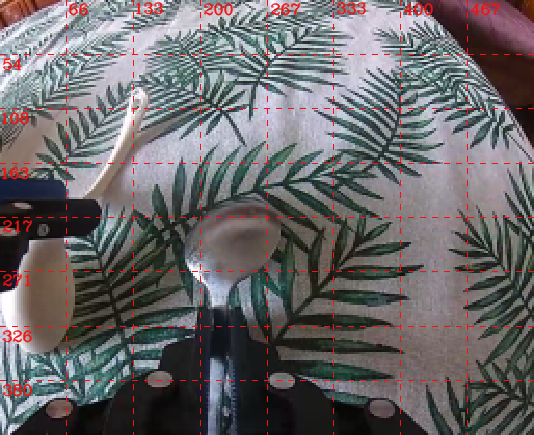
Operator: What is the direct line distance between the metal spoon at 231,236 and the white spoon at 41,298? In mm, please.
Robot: 93 millimeters
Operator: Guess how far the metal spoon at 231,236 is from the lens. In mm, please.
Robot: 141 millimeters
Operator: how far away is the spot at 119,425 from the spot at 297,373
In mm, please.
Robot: 77 millimeters
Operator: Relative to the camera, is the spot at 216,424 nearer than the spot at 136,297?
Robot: yes
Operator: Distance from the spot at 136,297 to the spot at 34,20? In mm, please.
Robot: 684 millimeters
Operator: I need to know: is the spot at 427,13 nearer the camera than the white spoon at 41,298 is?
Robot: no
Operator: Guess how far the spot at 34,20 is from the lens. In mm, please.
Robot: 443 millimeters
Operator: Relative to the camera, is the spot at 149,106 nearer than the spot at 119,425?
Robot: no
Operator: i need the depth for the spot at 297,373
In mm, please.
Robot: 116 millimeters
